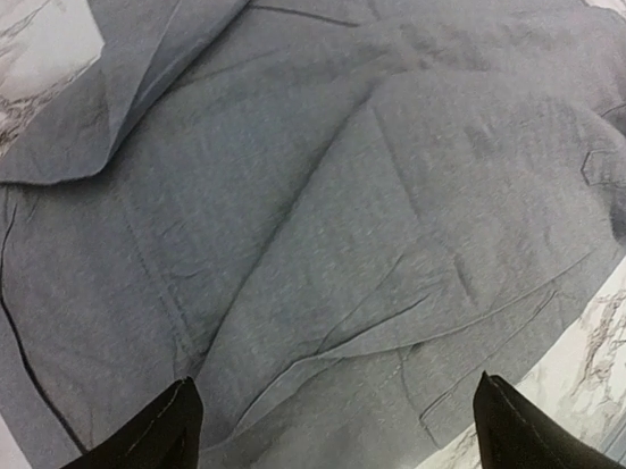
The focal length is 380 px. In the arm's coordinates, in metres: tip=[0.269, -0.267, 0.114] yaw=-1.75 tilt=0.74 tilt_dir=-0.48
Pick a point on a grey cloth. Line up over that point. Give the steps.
Grey cloth: at (386, 187)
Where the gripper would land: (290, 359)
Gap right in the picture ~ 0.056 m
Gap up in the picture ~ 0.094 m
Picture right, in the arm's axes = (cos(yaw), sin(yaw)) = (cos(-1.75), sin(-1.75)) = (-0.178, -0.984)
Picture up, in the arm's axes = (-sin(yaw), cos(yaw)) = (0.984, -0.178)
Move = gap right * picture right + gap up * picture up = 0.056 * (-0.178, -0.984) + 0.094 * (0.984, -0.178) = (0.083, -0.072) m
Target = tip + move = (0.269, -0.267) + (0.083, -0.072) = (0.352, -0.339) m
Distance to move = sqrt(0.083**2 + (-0.072)**2) = 0.110 m
Lined up before the move (within 0.02 m)? 0.110 >= 0.02, so no
